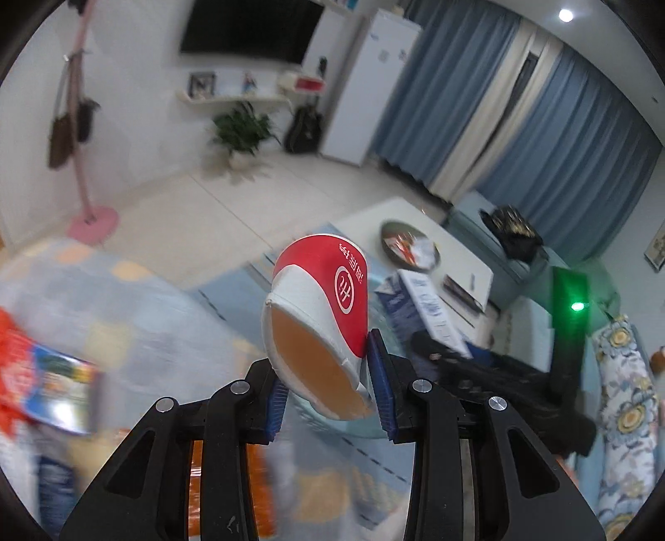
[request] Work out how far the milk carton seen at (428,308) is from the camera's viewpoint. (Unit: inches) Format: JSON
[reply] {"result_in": 8.9}
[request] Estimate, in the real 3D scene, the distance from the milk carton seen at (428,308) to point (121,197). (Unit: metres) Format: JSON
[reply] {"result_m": 1.785}
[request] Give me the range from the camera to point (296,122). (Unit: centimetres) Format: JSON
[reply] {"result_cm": 202.7}
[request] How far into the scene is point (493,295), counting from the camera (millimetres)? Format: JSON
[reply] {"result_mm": 1540}
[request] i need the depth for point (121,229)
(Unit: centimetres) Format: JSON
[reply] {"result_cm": 101.9}
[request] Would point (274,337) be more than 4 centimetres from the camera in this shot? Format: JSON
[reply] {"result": true}
